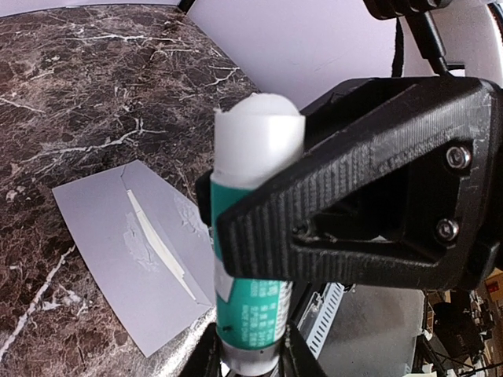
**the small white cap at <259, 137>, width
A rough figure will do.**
Around 2 centimeters.

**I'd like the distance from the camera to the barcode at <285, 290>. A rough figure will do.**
Around 7 centimeters.

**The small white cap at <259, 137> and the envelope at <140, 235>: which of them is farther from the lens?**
The envelope.

